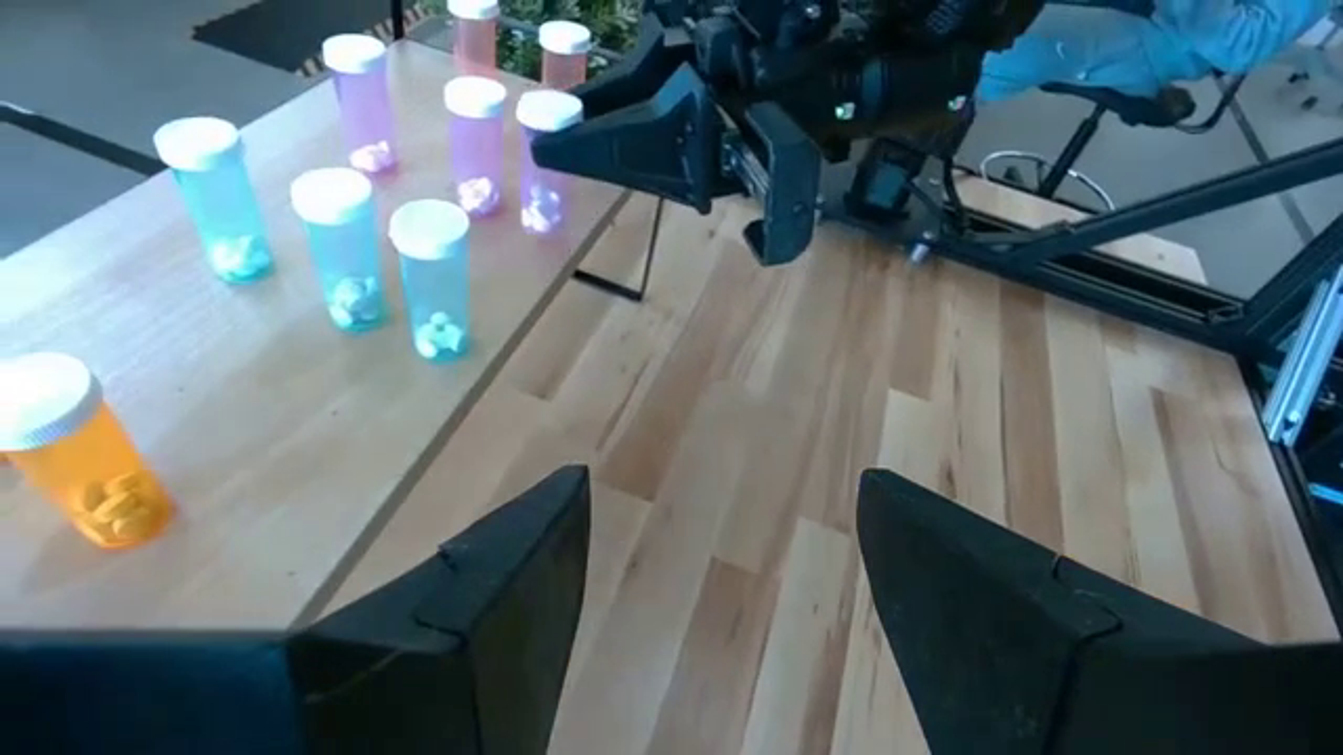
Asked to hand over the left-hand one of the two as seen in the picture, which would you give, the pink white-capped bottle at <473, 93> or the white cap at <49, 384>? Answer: the white cap
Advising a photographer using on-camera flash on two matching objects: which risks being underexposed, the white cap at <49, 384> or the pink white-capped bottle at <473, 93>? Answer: the pink white-capped bottle
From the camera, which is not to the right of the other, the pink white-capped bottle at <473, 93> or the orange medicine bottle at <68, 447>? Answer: the orange medicine bottle
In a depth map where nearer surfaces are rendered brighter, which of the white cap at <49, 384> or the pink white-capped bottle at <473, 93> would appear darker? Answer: the pink white-capped bottle
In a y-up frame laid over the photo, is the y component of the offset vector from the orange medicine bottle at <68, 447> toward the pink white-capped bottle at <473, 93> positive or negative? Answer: positive
